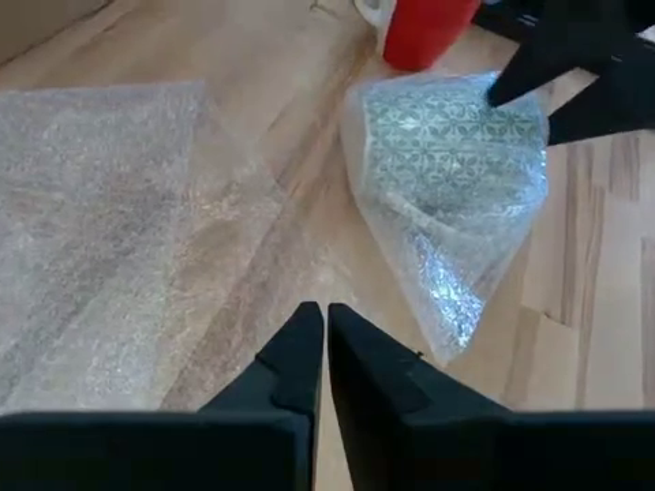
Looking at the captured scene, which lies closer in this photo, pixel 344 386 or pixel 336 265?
pixel 344 386

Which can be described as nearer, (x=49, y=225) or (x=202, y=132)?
(x=49, y=225)

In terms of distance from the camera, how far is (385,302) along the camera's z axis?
11.67 inches

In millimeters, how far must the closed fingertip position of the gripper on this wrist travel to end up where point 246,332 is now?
163

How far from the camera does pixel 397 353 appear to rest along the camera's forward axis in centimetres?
7.8

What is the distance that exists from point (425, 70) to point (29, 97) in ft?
1.156

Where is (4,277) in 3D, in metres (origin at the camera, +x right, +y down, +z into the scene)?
(-0.190, 0.019, 0.242)

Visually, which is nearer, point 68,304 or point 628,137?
point 68,304

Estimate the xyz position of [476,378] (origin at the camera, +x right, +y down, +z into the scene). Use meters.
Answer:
(0.092, 0.083, 0.283)

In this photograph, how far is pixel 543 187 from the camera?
0.298 meters

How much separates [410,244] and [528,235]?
0.116m

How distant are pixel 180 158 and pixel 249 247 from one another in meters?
0.089

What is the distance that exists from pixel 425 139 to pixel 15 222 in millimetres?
265

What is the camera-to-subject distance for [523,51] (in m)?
0.256

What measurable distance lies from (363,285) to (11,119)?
28.0 cm

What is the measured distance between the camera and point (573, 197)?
39.5 centimetres

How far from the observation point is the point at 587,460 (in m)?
0.037

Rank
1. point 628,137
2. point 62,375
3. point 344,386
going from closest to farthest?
point 344,386 → point 62,375 → point 628,137

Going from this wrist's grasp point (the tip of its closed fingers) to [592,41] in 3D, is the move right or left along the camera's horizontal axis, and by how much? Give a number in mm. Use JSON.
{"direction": "right", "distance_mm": 128}

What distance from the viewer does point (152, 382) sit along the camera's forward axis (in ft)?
0.766

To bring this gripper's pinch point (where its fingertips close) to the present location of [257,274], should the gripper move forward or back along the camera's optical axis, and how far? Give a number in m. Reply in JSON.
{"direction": "forward", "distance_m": 0.174}

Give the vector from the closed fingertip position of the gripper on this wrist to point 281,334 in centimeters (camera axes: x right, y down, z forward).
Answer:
(-0.9, -0.4, -2.8)

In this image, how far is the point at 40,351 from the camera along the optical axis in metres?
0.227

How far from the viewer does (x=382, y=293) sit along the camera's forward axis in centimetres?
29.9

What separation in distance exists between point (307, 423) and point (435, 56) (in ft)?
1.456

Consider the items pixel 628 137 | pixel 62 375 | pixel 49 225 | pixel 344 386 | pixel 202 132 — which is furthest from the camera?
pixel 628 137

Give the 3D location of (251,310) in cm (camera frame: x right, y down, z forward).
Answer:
(-4.8, 4.0, 27.0)
